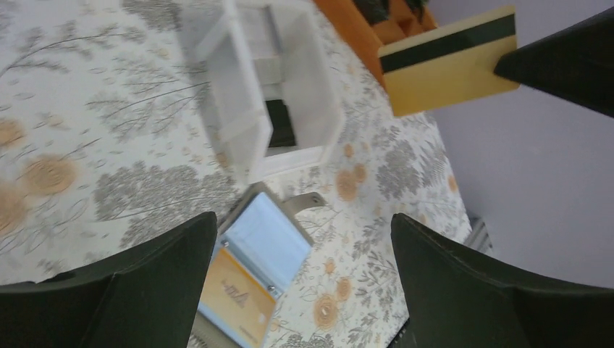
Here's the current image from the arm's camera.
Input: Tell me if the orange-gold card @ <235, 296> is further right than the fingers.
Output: nope
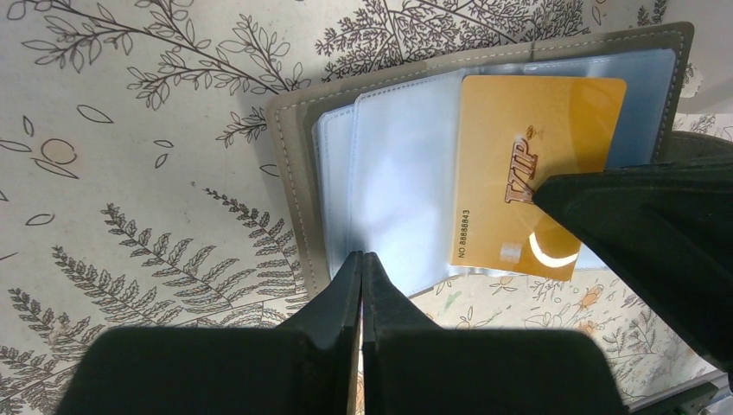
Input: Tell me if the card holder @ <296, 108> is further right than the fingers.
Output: nope
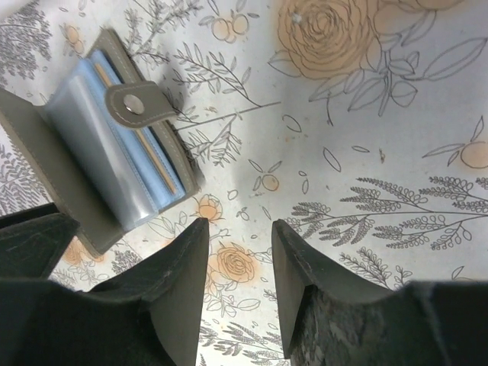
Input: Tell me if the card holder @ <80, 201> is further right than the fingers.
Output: nope
